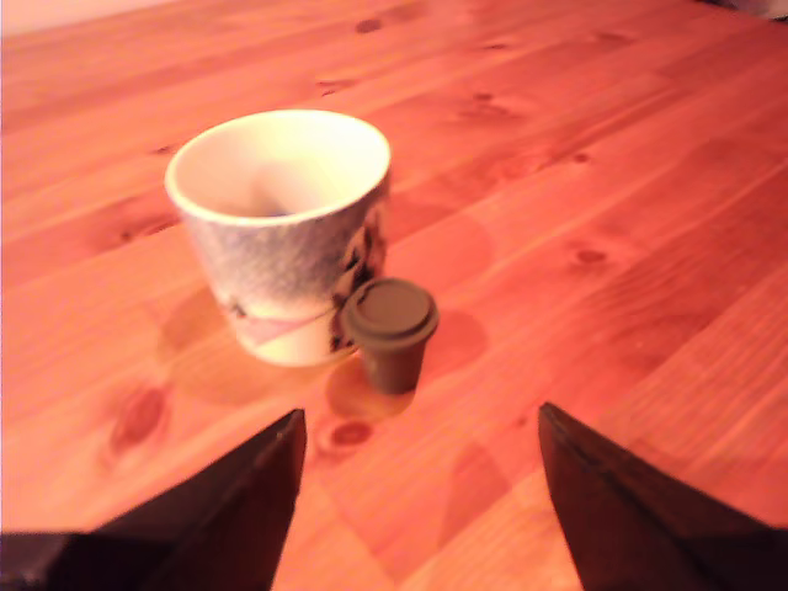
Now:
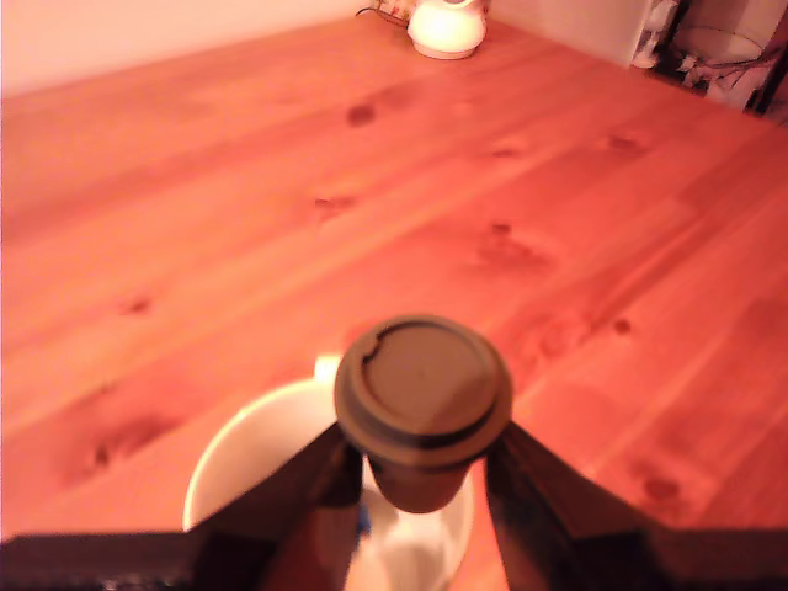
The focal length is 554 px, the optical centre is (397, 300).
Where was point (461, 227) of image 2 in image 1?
[446, 97]
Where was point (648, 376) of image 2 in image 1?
[596, 188]
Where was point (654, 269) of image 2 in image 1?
[621, 120]
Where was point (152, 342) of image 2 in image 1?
hidden
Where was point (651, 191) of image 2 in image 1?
[631, 69]
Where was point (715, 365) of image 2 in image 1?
[662, 181]
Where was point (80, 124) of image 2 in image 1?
[125, 41]
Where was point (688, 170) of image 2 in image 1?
[672, 54]
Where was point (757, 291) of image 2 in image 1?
[717, 133]
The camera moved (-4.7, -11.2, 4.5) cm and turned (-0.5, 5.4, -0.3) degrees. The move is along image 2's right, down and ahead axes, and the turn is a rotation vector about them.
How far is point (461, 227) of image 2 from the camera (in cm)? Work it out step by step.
In image 1: (446, 97)
Lens distortion: small
With the camera's turn undone = (446, 97) rotated by (0.5, -5.4, 0.3) degrees = (395, 92)
Parallax in y = 92 - 227 = -135 px
Pixels from centre = 92 - 300 = -208 px
Depth = (focal length * move down - pixels from centre * move ahead) / parallax = (554 * (-11.2) - (-208) * 4.5) / (-135) = (-6204.8 - (-936)) / (-135) = -5268.8 / (-135) = 39.0 cm
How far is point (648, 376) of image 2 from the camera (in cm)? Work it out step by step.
In image 1: (596, 188)
Lens distortion: small
With the camera's turn undone = (596, 188) rotated by (0.5, -5.4, 0.3) degrees = (540, 187)
Parallax in y = 187 - 376 = -189 px
Pixels from centre = 187 - 300 = -113 px
Depth = (focal length * move down - pixels from centre * move ahead) / parallax = (554 * (-11.2) - (-113) * 4.5) / (-189) = (-6204.8 - (-508.5)) / (-189) = -5696.3 / (-189) = 30.1 cm
